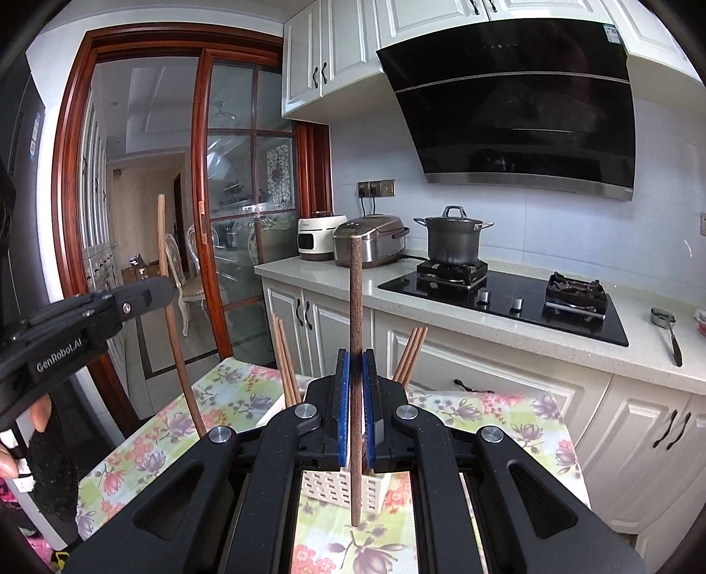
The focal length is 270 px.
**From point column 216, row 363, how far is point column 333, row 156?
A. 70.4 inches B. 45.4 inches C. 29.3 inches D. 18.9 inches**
A.

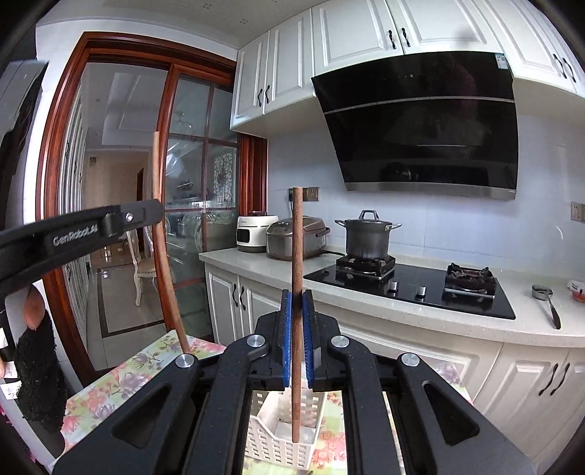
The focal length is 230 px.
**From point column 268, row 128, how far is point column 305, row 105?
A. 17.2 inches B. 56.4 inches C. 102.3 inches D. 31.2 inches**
A.

